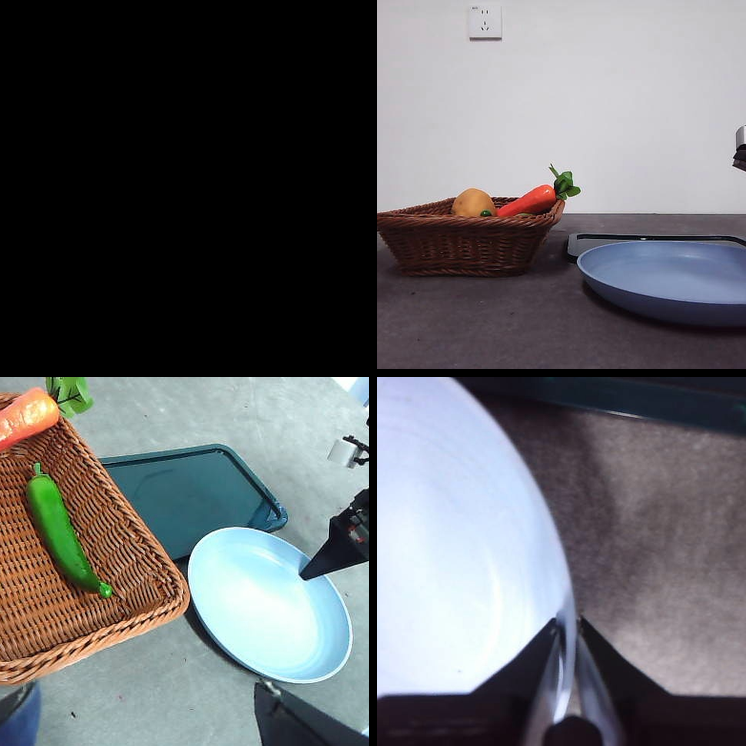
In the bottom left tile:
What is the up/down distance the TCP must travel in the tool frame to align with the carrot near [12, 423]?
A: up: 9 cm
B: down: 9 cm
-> A
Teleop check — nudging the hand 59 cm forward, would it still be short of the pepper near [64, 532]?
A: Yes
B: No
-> B
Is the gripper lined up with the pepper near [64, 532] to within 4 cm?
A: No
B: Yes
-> A
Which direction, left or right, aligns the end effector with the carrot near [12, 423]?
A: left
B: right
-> A
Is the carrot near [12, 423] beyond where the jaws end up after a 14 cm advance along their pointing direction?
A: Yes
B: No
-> A
